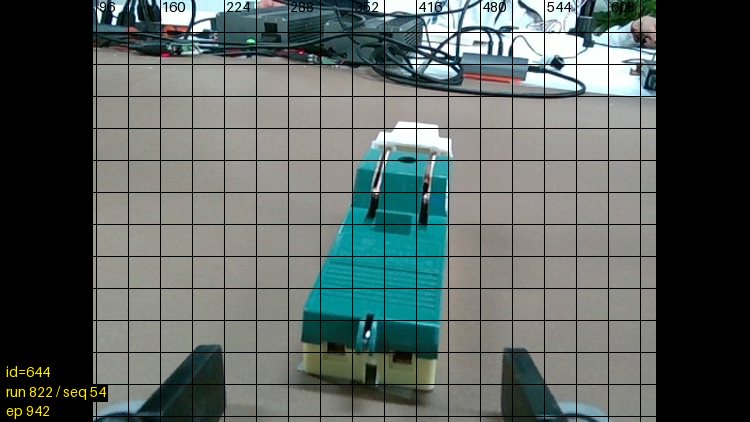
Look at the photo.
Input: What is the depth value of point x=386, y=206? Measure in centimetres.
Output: That's 20.2 centimeters.
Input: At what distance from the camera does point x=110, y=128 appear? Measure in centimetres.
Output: Estimated at 38.4 centimeters.
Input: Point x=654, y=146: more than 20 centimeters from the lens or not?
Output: Yes
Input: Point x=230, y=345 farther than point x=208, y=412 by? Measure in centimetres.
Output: 3.0 centimeters.
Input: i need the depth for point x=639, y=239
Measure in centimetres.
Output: Somewhere near 25.0 centimeters.
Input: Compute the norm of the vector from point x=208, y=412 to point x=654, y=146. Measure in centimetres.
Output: About 40.7 centimeters.
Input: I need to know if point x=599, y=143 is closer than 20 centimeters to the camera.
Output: No
